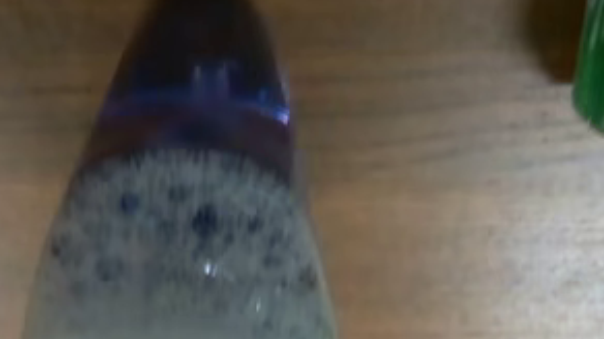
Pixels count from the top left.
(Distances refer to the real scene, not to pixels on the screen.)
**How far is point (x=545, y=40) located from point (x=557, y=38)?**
0.3 cm

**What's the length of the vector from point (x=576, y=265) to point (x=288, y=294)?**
15.7 cm

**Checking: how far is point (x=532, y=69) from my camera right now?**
18.6 cm

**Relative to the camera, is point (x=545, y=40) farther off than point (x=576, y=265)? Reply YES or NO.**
NO

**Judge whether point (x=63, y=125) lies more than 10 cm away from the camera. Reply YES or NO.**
YES

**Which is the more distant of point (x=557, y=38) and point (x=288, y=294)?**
Point (x=557, y=38)

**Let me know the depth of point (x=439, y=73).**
18.5 cm

